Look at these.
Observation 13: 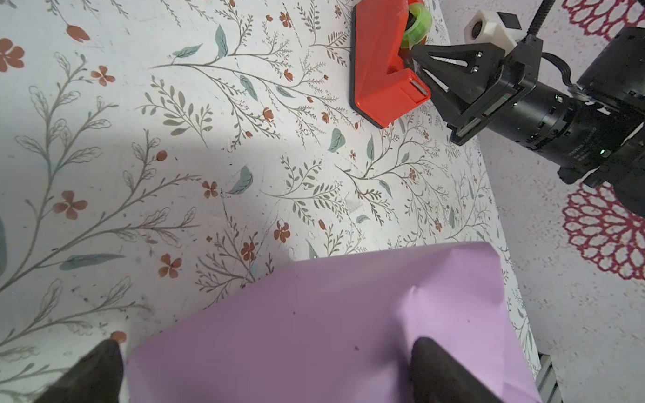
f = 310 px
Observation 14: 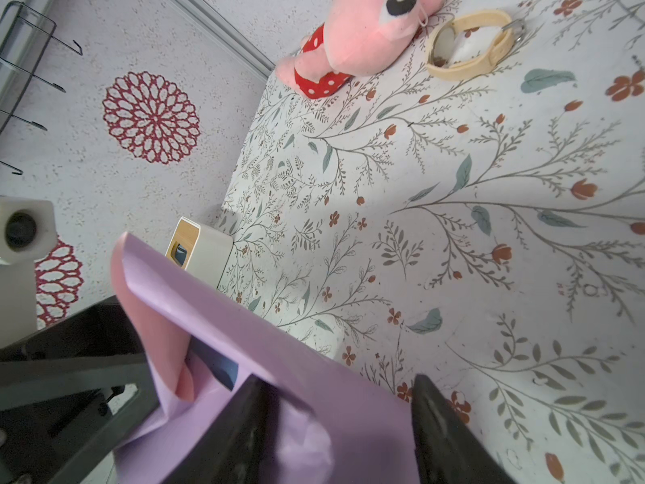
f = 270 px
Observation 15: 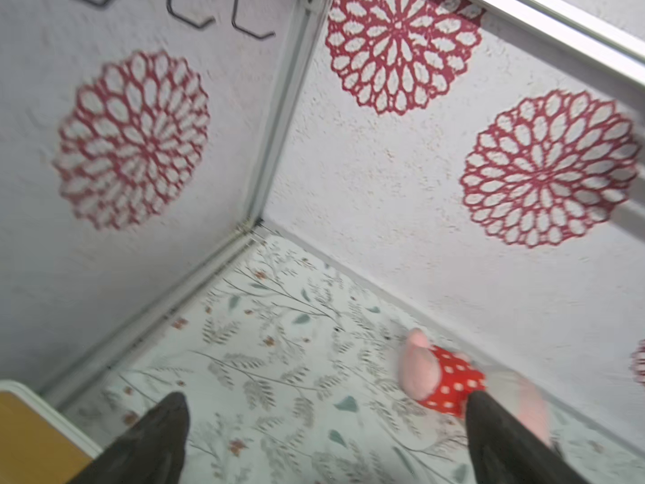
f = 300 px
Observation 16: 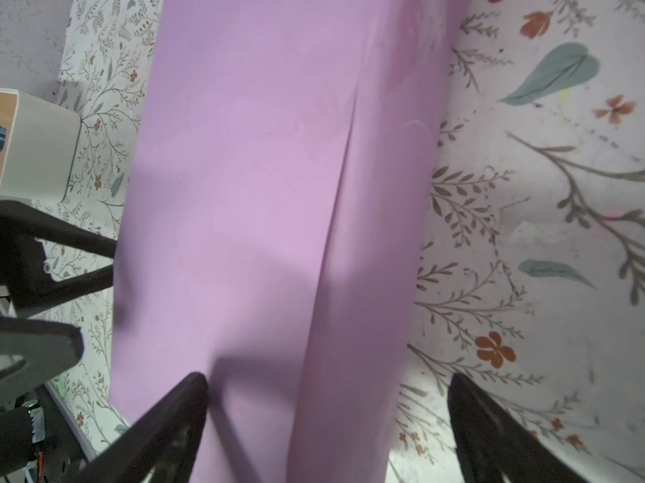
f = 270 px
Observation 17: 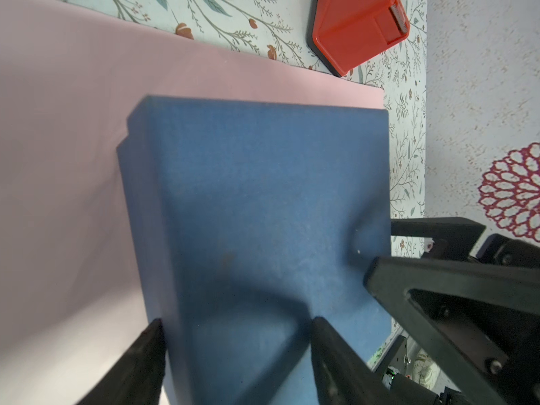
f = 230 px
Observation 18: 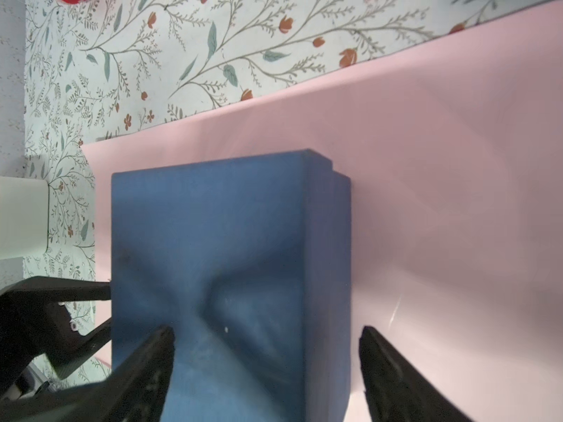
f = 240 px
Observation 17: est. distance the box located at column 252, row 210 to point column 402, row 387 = 427 millimeters
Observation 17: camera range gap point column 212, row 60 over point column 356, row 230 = 24 millimeters
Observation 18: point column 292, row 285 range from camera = 81 millimeters
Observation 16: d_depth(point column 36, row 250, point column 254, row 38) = 69 millimeters
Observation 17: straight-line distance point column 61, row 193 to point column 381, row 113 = 165 millimeters
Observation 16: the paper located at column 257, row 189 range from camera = 87 millimeters
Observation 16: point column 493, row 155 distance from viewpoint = 123 millimeters
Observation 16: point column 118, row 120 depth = 323 millimeters
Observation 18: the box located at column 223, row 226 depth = 96 millimeters
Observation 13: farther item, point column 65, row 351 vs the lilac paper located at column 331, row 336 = Point column 65, row 351
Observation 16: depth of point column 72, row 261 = 357 millimeters
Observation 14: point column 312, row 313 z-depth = 286 millimeters
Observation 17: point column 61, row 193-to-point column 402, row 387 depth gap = 267 millimeters
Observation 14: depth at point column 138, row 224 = 597 millimeters
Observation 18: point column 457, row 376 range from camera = 125 millimeters
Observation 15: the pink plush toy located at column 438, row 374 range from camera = 351 millimeters
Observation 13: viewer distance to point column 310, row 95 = 310 millimeters
